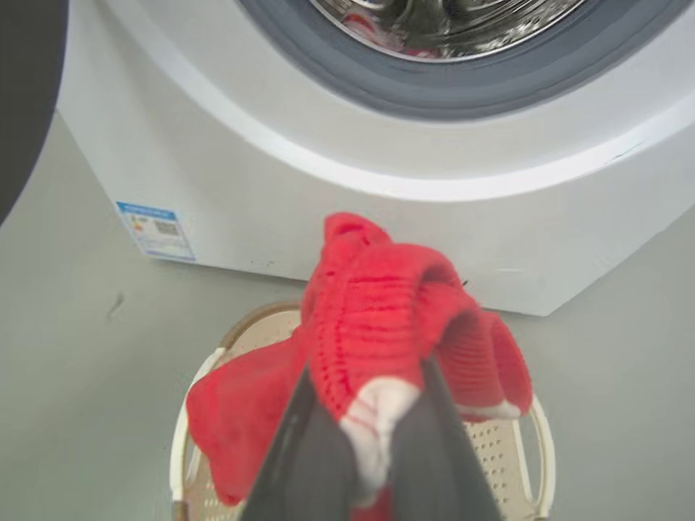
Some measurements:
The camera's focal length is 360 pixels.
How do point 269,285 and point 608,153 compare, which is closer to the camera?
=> point 608,153
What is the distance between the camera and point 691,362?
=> 541 millimetres
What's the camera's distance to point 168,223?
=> 460 millimetres
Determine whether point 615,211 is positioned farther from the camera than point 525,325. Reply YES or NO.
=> NO
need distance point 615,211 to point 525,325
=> 269 millimetres
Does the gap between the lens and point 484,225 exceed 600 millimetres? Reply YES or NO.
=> NO
